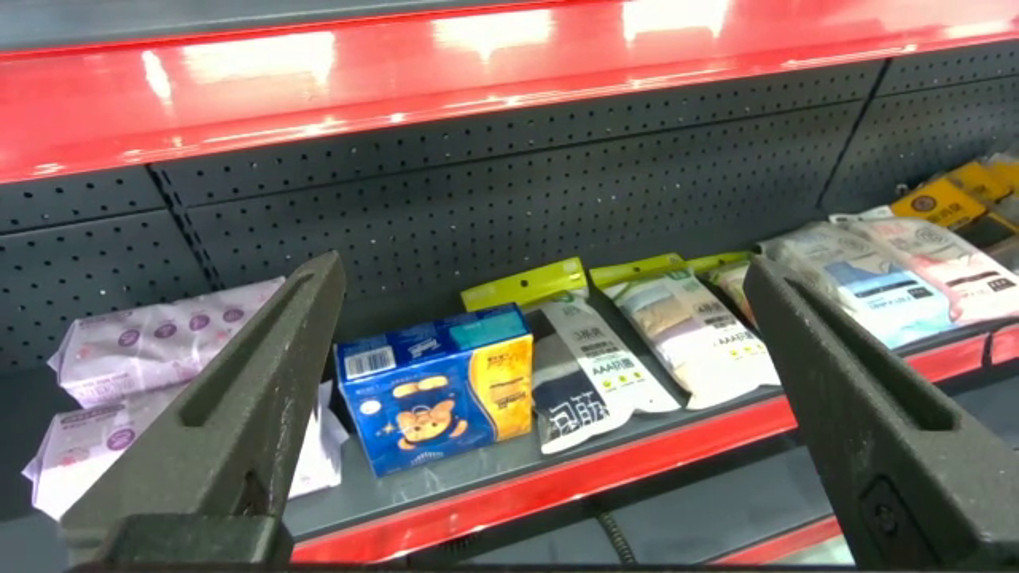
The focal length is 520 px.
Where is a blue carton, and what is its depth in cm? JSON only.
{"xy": [433, 390], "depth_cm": 43.9}
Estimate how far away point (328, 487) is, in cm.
49.1
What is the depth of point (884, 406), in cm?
8.4
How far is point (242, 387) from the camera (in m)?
0.085
